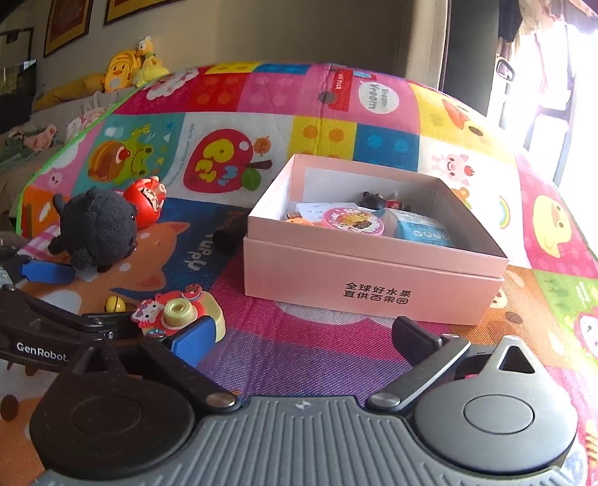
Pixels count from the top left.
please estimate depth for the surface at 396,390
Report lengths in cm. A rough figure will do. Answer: 6cm from the camera.
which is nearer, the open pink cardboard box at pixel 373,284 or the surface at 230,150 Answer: That's the open pink cardboard box at pixel 373,284.
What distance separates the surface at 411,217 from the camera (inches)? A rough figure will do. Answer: About 10in from the camera.
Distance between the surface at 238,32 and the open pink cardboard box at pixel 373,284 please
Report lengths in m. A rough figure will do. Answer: About 1.35m, straight-line.
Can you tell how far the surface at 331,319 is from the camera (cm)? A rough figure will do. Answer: About 20cm.
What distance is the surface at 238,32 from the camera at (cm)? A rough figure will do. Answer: I'd estimate 97cm.
